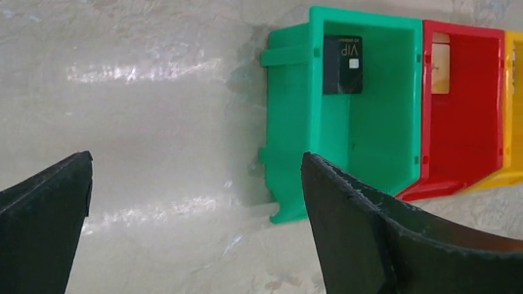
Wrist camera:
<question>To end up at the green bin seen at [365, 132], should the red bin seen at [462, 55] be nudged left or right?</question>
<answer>left</answer>
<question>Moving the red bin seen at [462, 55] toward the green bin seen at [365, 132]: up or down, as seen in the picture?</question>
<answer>down</answer>
